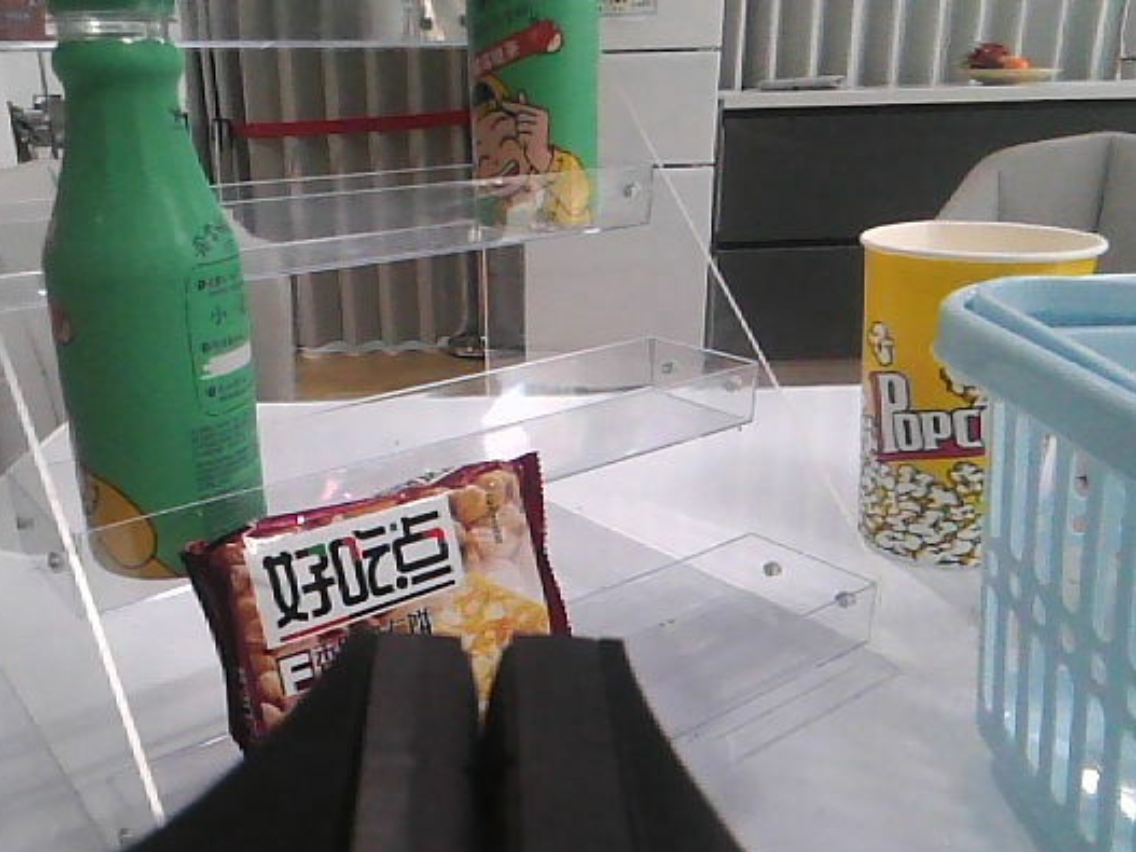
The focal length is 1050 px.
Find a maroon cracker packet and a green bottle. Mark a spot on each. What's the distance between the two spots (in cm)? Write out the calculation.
Maroon cracker packet: pixel (391, 607), depth ≈ 37.2 cm
Green bottle: pixel (151, 326), depth ≈ 35.1 cm
Offset across the image ≈ 12.3 cm
Depth offset = 37.2 − 35.1 = 2.1 cm
Straight-line distance = √(offset across the image² + depth offset²) = √(12.3² + 2.1²) = 12.5 cm
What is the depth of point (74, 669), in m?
0.52
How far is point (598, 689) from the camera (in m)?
0.10
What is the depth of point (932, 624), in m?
0.54
